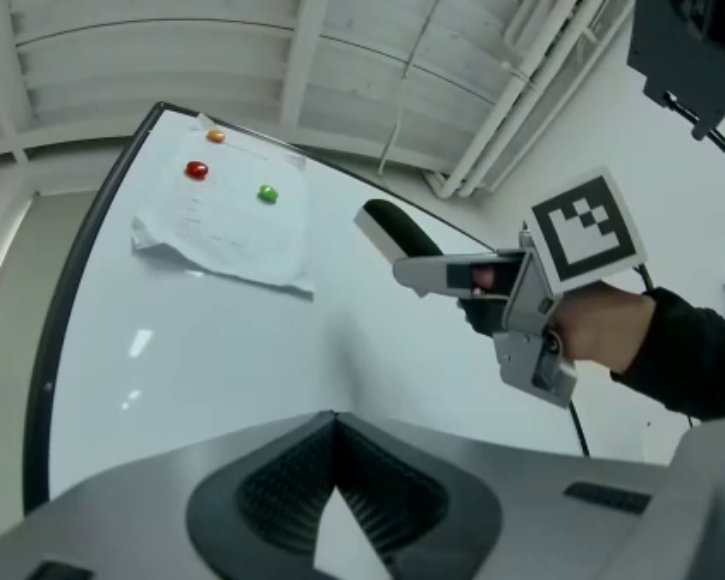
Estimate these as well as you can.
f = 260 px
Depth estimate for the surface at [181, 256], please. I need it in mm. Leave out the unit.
222
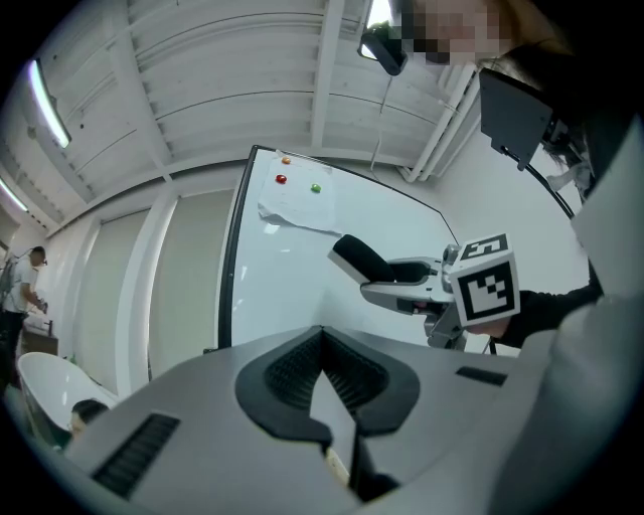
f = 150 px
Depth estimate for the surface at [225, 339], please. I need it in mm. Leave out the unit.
192
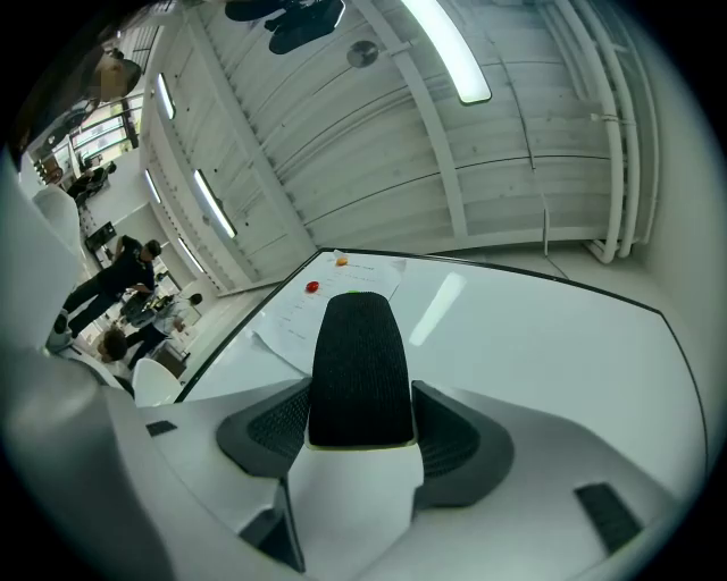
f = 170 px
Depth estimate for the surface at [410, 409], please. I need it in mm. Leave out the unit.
82
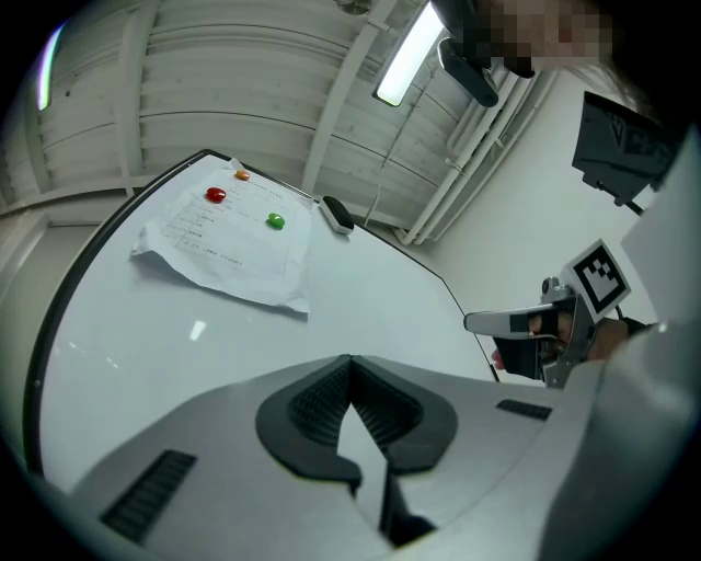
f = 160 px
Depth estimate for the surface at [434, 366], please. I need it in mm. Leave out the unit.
276
